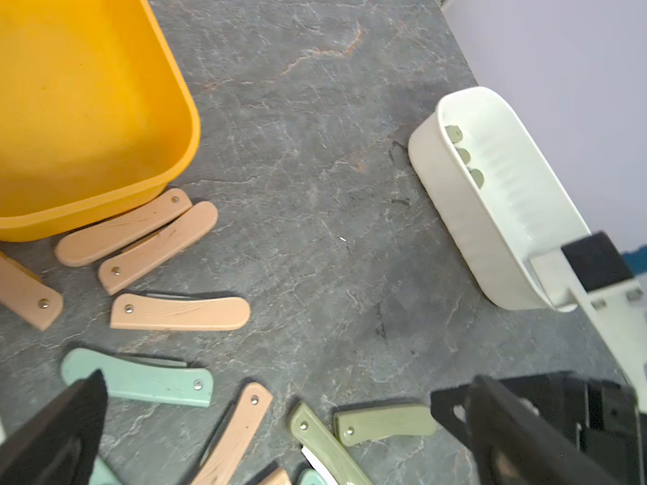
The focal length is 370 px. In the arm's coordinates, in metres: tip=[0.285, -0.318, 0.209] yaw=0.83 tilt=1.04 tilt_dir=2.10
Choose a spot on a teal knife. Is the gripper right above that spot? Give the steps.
Teal knife: pixel (143, 379)
Going straight down, the gripper lands at: (150, 404)
Gap right in the image ~ -0.007 m
Gap up in the image ~ 0.014 m
Image right, in the arm's axes = (cos(yaw), sin(yaw)) = (cos(0.83), sin(0.83)) = (0.675, 0.738)
Image up, in the arm's axes = (-sin(yaw), cos(yaw)) = (-0.738, 0.675)
Move = gap right * image right + gap up * image up = -0.007 * (0.675, 0.738) + 0.014 * (-0.738, 0.675) = (-0.015, 0.004) m
Goal = tip + move = (0.285, -0.318) + (-0.015, 0.004) = (0.270, -0.314) m
Length of the move = sqrt((-0.015)**2 + 0.004**2) = 0.016 m
Lined up (within 0.02 m)? 0.016 < 0.02, so yes
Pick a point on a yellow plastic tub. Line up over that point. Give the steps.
Yellow plastic tub: pixel (40, 120)
Going straight down, the gripper lands at: (150, 404)
Gap right in the image ~ -0.109 m
Gap up in the image ~ 0.180 m
Image right, in the arm's axes = (cos(yaw), sin(yaw)) = (cos(0.83), sin(0.83)) = (0.675, 0.738)
Image up, in the arm's axes = (-sin(yaw), cos(yaw)) = (-0.738, 0.675)
Move = gap right * image right + gap up * image up = -0.109 * (0.675, 0.738) + 0.180 * (-0.738, 0.675) = (-0.206, 0.041) m
Goal = tip + move = (0.285, -0.318) + (-0.206, 0.041) = (0.079, -0.277) m
Length of the move = sqrt((-0.206)**2 + 0.041**2) = 0.210 m
Lined up to begin with (within 0.02 m)? 0.210 >= 0.02, so no
